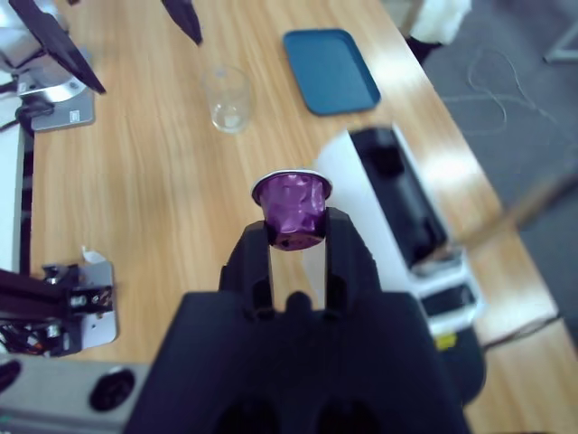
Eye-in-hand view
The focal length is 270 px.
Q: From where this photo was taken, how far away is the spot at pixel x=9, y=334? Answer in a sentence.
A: In this image, the depth of the spot at pixel x=9, y=334 is roughly 30.4 cm.
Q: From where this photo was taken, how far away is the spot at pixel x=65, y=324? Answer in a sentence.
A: In this image, the depth of the spot at pixel x=65, y=324 is roughly 32.9 cm.
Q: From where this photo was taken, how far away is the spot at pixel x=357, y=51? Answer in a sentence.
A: In this image, the depth of the spot at pixel x=357, y=51 is roughly 60.9 cm.
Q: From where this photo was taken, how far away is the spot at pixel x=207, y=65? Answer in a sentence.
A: In this image, the depth of the spot at pixel x=207, y=65 is roughly 54.6 cm.
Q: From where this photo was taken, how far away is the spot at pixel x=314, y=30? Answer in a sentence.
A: In this image, the depth of the spot at pixel x=314, y=30 is roughly 62.4 cm.
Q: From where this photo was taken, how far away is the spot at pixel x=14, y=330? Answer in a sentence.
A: In this image, the depth of the spot at pixel x=14, y=330 is roughly 30.5 cm.
